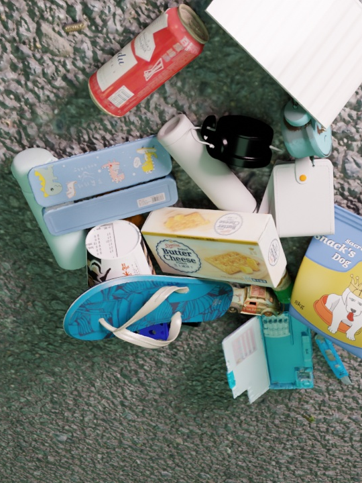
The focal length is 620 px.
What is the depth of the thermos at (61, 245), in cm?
97.3
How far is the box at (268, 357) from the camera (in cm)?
116.5
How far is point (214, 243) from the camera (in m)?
0.924
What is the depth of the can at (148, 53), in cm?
79.6
